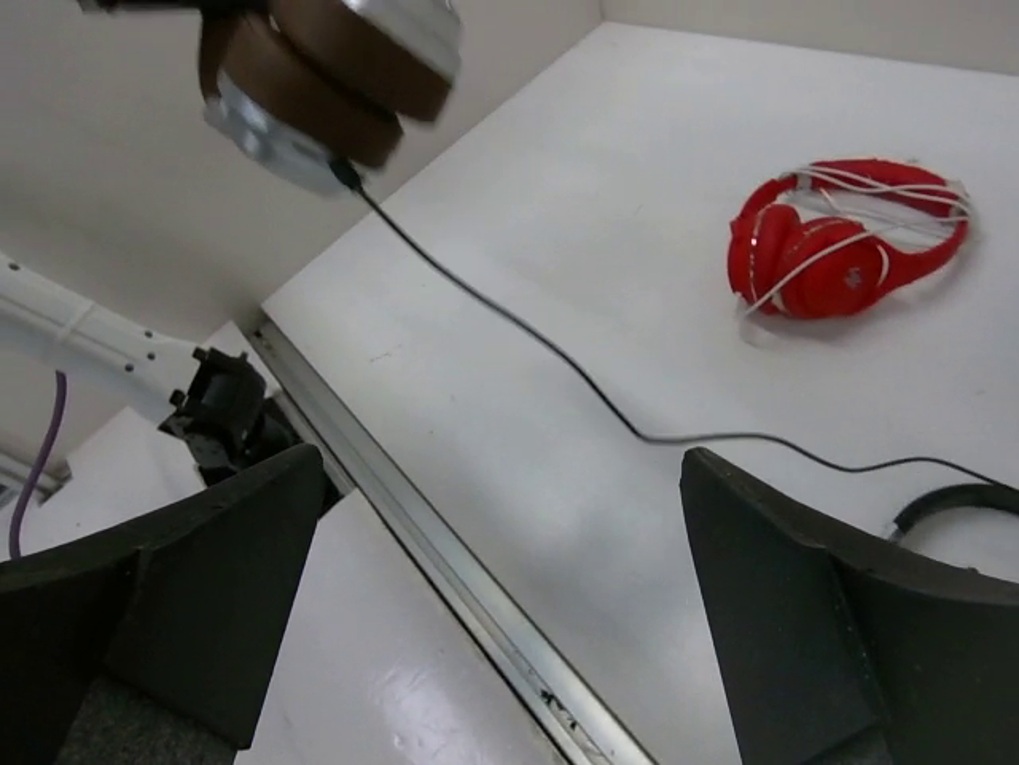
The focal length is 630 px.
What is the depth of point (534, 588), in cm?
48.1
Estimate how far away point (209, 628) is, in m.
0.096
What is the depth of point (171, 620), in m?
0.086
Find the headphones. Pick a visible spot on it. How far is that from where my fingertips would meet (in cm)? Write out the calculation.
Where the fingertips would meet: at (498, 458), depth ≈ 14.9 cm
Headphones: at (825, 266), depth ≈ 47.5 cm
Forward = object depth - fingertip depth = 47.5 - 14.9 = 32.6 cm
Right of the fingertips ≈ 23.7 cm
Down from the fingertips ≈ -10.4 cm
Distance = sqrt(forward^2 + right^2 + down^2) = sqrt(32.6^2 + 23.7^2 + (-10.4)^2) = 41.6 cm
